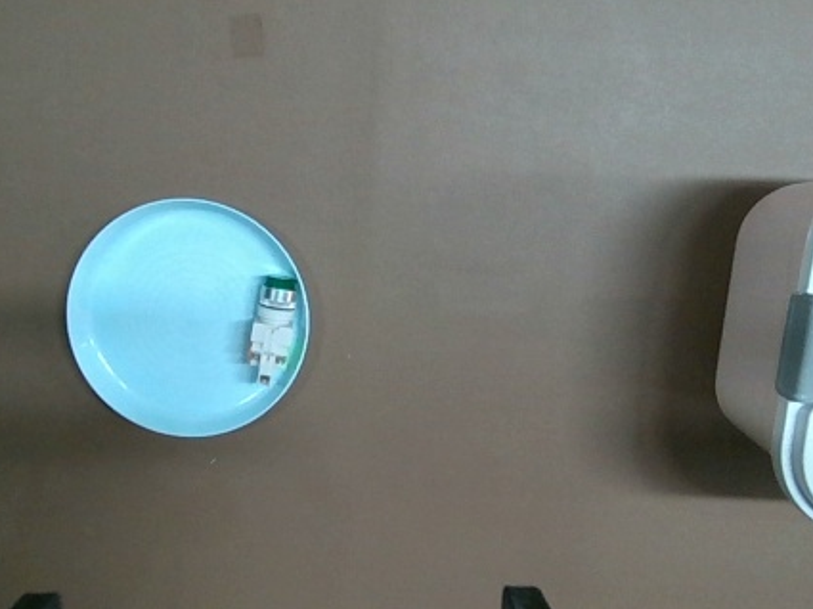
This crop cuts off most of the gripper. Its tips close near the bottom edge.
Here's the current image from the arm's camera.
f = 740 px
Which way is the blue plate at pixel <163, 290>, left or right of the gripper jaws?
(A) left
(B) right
A
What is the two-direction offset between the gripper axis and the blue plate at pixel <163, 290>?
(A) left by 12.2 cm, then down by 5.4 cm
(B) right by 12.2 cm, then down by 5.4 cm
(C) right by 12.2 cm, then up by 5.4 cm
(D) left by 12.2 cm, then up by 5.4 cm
D
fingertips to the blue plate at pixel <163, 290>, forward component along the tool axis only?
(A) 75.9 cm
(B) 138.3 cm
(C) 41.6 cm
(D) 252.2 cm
C
